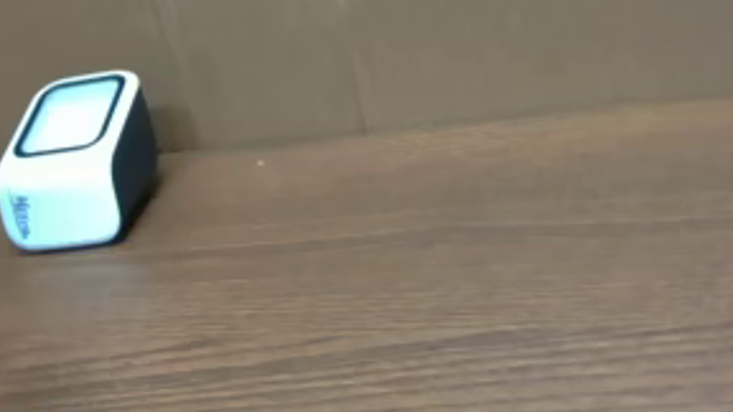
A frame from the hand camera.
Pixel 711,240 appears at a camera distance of 17.4 inches.
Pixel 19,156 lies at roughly 22.5 inches from the camera.
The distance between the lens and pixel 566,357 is 15.1 inches.
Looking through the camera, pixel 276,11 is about 24.6 inches away.
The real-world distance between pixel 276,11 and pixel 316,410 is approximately 13.6 inches.
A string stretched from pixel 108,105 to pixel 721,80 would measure 17.3 inches.
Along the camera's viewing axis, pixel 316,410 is 15.1 inches out.
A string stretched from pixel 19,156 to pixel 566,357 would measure 15.7 inches.
